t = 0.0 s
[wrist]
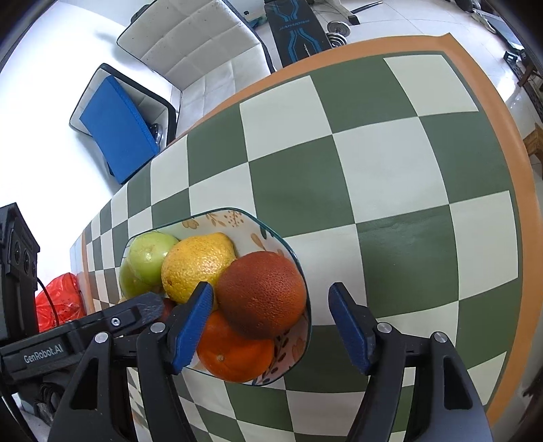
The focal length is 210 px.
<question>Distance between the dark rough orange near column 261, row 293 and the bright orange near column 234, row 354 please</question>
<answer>60 millimeters</answer>
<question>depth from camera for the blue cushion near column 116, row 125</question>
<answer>612 millimeters</answer>
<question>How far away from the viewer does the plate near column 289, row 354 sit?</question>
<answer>142 millimeters</answer>
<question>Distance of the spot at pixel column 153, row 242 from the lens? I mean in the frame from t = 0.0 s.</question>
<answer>168 millimeters</answer>
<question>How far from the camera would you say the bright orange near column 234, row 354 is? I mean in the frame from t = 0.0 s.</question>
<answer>125 millimeters</answer>
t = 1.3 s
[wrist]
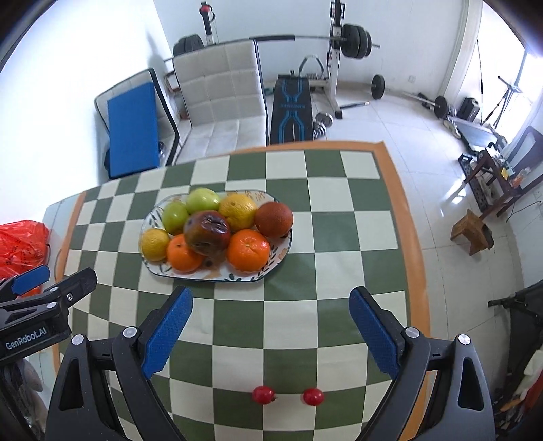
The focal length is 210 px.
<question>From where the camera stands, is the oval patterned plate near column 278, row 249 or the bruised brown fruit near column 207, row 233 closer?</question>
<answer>The bruised brown fruit</answer>
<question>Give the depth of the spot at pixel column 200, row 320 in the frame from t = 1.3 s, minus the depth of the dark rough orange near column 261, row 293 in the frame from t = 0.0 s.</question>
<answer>197 millimeters</answer>
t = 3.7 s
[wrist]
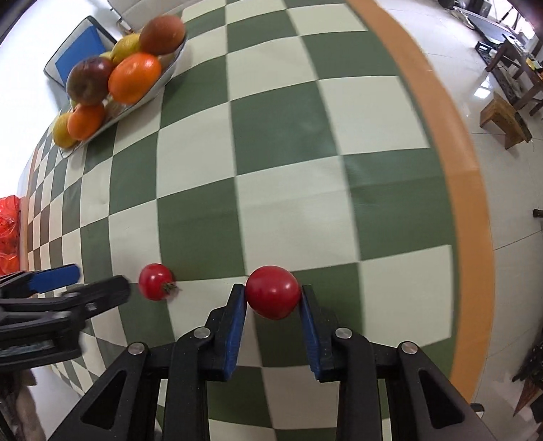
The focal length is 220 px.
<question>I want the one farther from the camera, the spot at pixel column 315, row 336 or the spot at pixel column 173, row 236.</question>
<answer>The spot at pixel column 173, row 236</answer>
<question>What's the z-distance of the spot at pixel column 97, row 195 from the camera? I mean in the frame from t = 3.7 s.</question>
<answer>232 millimeters</answer>
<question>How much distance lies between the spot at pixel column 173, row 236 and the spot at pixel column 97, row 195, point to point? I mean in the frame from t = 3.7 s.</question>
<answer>163 millimeters</answer>
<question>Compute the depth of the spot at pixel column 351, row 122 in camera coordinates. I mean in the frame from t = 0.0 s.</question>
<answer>147 millimeters</answer>
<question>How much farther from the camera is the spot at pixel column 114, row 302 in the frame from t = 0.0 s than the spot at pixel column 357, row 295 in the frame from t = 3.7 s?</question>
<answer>176 millimeters</answer>
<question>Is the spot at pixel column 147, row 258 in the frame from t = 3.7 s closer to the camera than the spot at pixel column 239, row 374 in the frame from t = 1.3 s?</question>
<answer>Yes</answer>
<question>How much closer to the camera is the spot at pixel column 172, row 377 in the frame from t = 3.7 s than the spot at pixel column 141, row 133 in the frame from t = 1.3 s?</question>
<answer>728 millimeters</answer>
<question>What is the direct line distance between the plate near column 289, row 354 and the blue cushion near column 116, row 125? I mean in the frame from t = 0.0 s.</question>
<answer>965 millimeters</answer>
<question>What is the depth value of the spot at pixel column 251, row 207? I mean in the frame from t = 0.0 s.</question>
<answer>185 millimeters</answer>
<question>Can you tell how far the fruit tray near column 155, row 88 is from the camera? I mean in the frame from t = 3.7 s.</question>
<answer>185 millimeters</answer>
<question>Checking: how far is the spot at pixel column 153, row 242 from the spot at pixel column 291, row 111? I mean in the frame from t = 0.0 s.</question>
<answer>174 millimeters</answer>
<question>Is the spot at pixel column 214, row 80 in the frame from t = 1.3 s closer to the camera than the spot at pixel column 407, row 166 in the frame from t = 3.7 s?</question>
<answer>No</answer>
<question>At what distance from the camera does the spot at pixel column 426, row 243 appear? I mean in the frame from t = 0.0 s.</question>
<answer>122 millimeters</answer>
